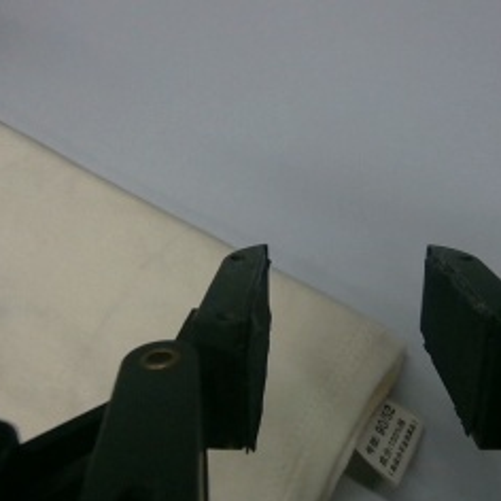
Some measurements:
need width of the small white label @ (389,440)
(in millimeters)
14
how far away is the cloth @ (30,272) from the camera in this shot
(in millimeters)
155
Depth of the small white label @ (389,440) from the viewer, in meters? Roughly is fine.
0.12
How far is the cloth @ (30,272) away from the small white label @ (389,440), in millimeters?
127
